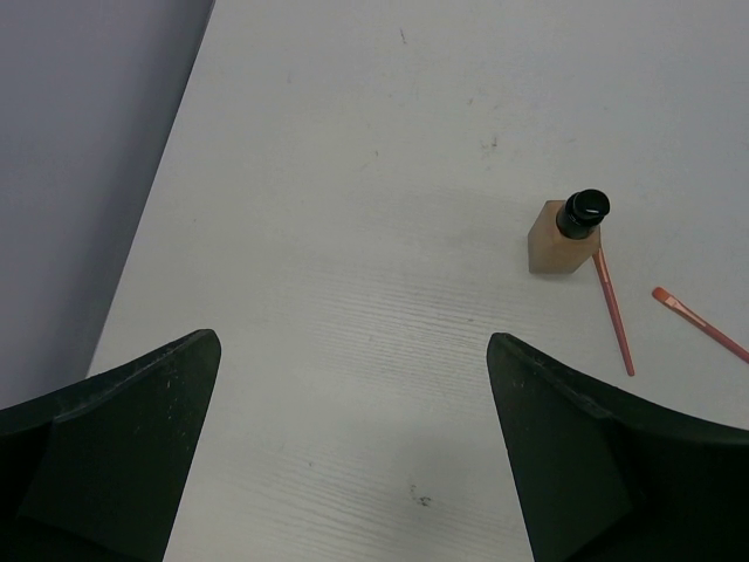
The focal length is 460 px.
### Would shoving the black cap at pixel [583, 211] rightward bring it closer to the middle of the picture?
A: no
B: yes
A

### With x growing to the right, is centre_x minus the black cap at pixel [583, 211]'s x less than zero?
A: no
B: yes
B

